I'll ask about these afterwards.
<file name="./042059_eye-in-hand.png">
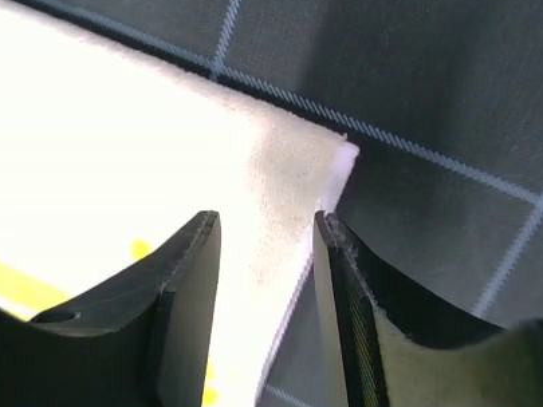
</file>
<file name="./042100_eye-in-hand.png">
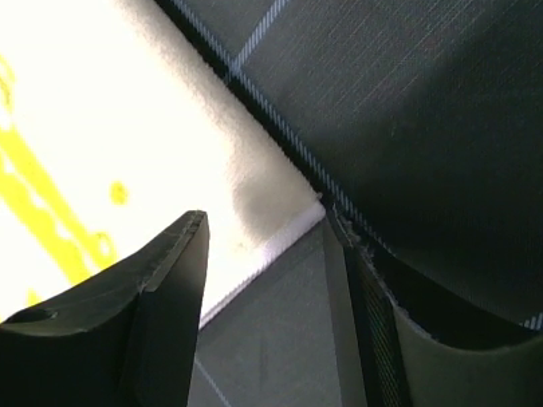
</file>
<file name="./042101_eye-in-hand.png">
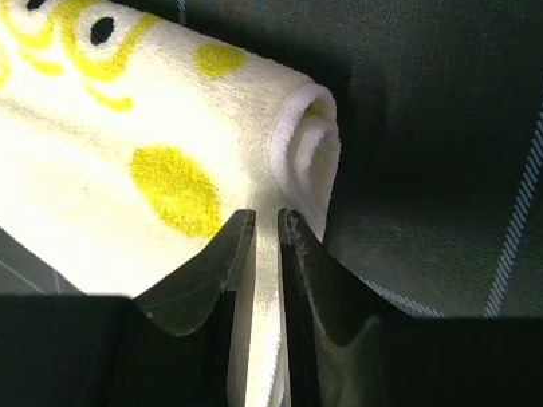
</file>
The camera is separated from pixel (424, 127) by 12.4cm.
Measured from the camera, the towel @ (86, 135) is 17.9cm away.
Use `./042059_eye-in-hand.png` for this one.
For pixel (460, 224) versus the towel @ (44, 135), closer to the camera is pixel (460, 224).
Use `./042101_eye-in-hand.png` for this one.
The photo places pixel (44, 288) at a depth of 30.7cm.
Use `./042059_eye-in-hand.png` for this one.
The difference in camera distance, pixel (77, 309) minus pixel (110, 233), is -12.3cm.
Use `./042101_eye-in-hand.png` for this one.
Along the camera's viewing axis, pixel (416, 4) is 11.2cm out.
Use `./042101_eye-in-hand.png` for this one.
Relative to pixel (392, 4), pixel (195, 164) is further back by 3.8cm.
